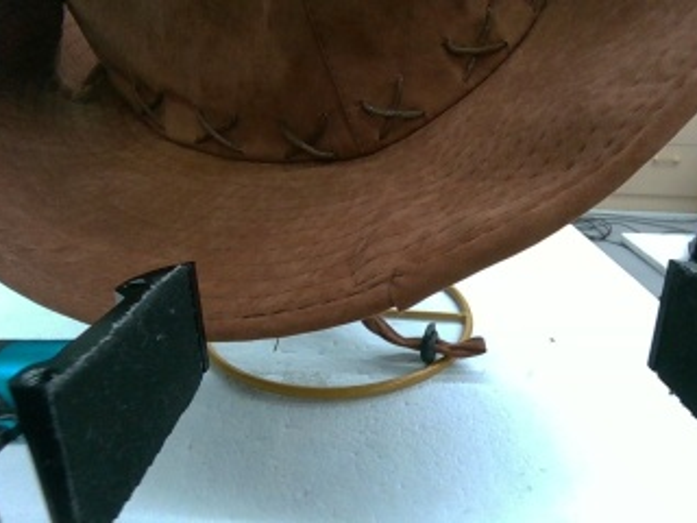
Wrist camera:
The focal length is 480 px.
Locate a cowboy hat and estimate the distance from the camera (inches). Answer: (351, 205), 5.6 inches
